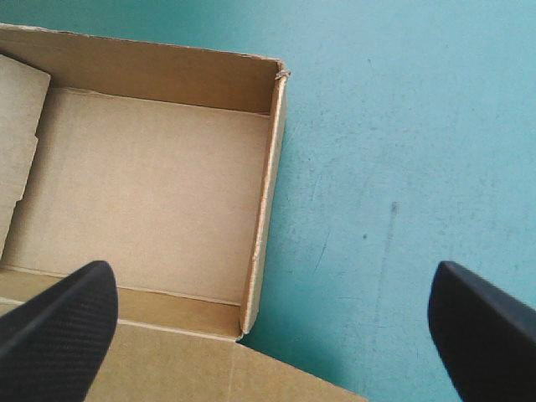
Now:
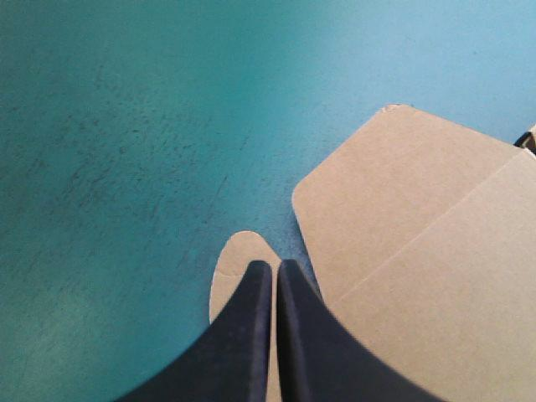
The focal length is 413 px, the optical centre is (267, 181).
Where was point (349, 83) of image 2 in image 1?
[302, 42]
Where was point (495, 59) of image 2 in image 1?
[444, 0]
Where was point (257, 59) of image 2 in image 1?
[200, 24]
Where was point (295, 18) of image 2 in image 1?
out of view
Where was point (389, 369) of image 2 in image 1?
on the gripper
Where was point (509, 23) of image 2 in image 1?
out of view
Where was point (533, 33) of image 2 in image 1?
out of view
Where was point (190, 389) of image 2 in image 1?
on the gripper
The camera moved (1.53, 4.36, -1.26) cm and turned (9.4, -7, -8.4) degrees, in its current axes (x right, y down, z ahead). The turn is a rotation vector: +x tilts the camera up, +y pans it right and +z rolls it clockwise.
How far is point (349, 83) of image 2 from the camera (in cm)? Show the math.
Match in image 1: (302, 42)
Lens distortion: small
Corrected for the turn = (302, 42) rotated by (-9.4, 7, 8.4) degrees = (366, 122)
Shift in y = 122 − 83 = 39 px
Pixels from centre = 122 − 181 = -59 px
Depth = (focal length × move down − pixels from centre × move ahead) / shift = (413 × 4.36 − (-59) × (-1.26)) / 39 = (1800.68 − 74.34) / 39 = 1726.34 / 39 = 44.3 cm
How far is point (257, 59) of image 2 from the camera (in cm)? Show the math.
Match in image 1: (200, 24)
Lens distortion: small
Corrected for the turn = (200, 24) rotated by (-9.4, 7, 8.4) degrees = (270, 95)
Shift in y = 95 − 59 = 36 px
Pixels from centre = 95 − 181 = -86 px
Depth = (focal length × move down − pixels from centre × move ahead) / shift = (413 × 4.36 − (-86) × (-1.26)) / 36 = (1800.68 − 108.36) / 36 = 1692.32 / 36 = 47.0 cm
